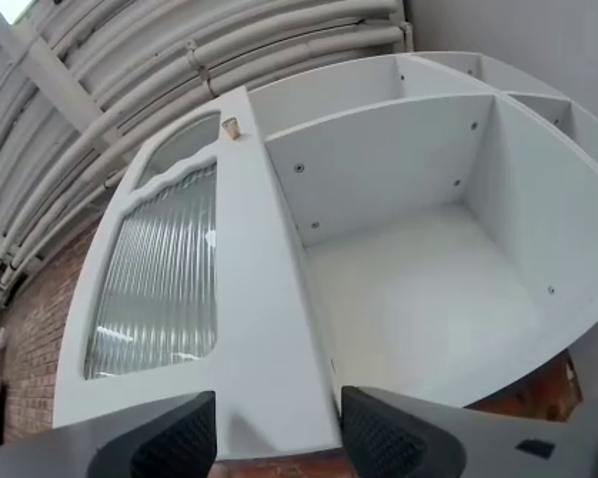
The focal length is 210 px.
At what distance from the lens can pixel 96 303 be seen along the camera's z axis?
0.193 metres

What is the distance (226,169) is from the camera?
193mm

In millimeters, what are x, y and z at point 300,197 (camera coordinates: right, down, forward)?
(3, -69, 361)

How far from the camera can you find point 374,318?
337 mm

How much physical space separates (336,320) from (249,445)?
28.6 cm

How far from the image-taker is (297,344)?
0.303 ft

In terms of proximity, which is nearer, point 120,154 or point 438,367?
point 438,367

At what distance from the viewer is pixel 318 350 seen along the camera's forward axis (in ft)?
0.299

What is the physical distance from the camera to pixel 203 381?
0.294 ft

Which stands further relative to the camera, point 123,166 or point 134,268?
point 123,166

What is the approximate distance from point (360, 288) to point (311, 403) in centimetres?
31.3

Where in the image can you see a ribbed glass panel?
[153,284]

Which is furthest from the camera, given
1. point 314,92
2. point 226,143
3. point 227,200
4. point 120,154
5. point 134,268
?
point 120,154

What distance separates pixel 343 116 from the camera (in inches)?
10.96

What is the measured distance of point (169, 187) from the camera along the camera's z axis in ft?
0.932

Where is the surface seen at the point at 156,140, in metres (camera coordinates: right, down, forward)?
(-0.337, -0.255, 0.461)

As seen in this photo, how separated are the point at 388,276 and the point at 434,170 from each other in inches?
8.49

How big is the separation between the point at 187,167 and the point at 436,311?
17.39 inches
